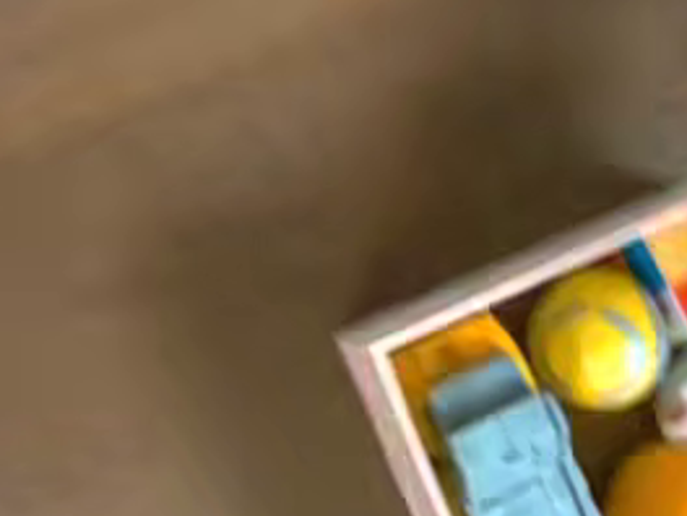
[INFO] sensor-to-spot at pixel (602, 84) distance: 411 mm
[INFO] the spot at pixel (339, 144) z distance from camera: 394 mm
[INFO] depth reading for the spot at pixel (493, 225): 399 mm
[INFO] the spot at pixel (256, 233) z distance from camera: 386 mm
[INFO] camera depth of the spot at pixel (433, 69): 402 mm
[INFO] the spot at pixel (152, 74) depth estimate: 386 mm
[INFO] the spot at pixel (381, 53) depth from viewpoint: 399 mm
